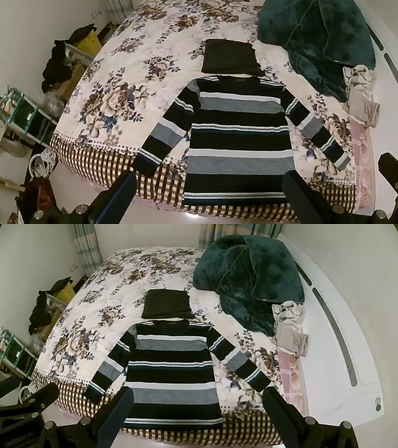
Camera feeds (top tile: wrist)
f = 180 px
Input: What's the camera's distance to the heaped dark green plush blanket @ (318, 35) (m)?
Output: 0.825 m
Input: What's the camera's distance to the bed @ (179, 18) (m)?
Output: 1.125 m
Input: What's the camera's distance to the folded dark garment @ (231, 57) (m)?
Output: 0.904 m
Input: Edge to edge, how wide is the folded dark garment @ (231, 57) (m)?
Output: 0.285 m
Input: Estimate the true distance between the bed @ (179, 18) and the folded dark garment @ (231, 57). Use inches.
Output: 22.2 in
